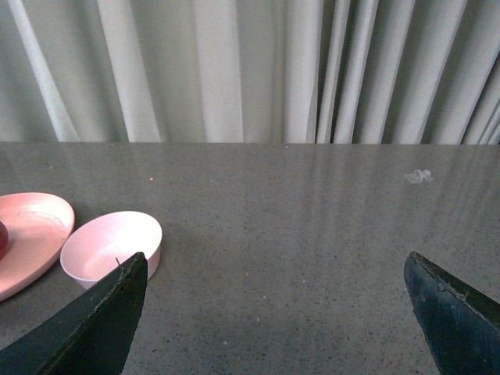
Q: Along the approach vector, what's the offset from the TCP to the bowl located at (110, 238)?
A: 25.9 centimeters
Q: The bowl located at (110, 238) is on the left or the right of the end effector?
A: Left
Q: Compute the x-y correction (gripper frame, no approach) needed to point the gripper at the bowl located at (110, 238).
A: 20.1 centimeters left, 20.0 centimeters down
